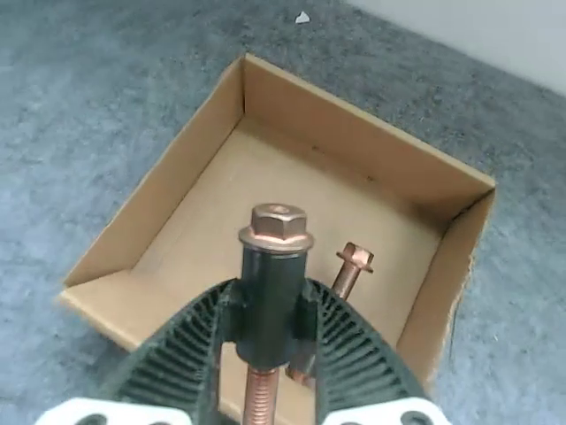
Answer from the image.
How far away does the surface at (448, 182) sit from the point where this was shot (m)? The z-distance from the camera to the surface at (448, 182) is 0.216 metres.
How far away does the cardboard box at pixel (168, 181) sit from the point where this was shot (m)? The z-distance from the camera to the cardboard box at pixel (168, 181) is 0.209 metres.
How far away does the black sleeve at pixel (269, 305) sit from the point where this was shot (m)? The z-distance from the camera to the black sleeve at pixel (269, 305) is 0.109 metres.
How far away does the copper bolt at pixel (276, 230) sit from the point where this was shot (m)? The z-distance from the camera to the copper bolt at pixel (276, 230) is 0.104 metres.
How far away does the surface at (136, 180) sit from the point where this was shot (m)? The z-distance from the camera to the surface at (136, 180) is 0.241 metres.
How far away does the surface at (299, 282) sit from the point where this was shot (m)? The z-distance from the camera to the surface at (299, 282) is 0.110 metres.
